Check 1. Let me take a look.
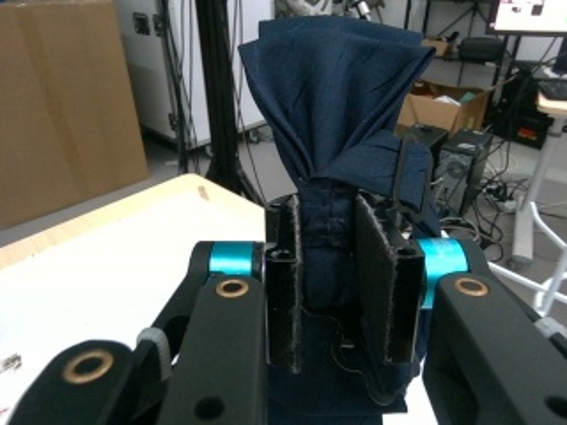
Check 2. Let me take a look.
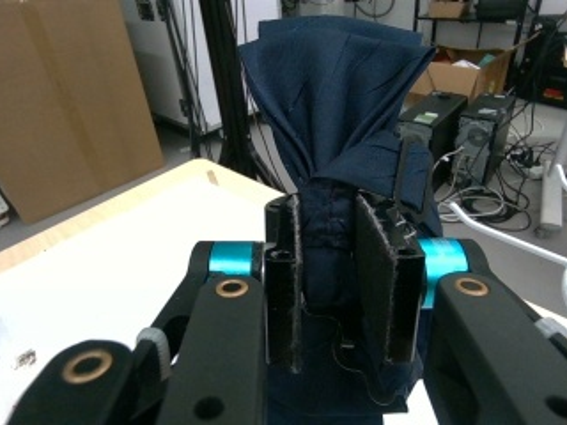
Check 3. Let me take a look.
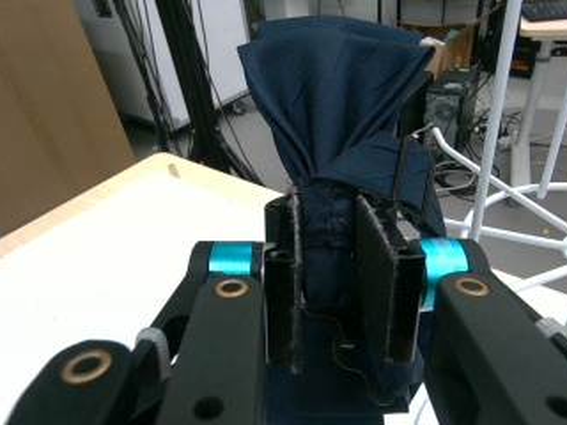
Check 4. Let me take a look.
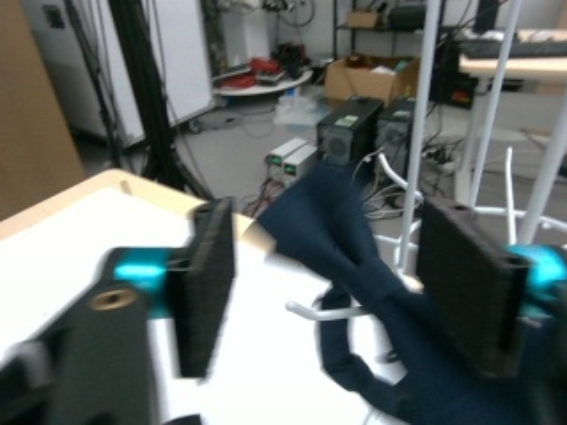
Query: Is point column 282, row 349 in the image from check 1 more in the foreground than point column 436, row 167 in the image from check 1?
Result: yes
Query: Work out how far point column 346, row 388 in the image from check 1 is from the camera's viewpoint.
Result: 3.7 in
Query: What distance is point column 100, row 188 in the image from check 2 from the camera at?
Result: 77.9 in
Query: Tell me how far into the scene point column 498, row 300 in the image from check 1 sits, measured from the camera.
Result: 2.5 in
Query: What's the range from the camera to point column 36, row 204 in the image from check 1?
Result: 71.7 in
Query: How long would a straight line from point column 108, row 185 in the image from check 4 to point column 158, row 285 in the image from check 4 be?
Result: 27.4 in
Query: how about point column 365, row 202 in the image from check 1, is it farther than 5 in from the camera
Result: no
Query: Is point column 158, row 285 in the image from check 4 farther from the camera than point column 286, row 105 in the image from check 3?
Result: no
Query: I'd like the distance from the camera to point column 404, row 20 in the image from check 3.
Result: 111.2 in
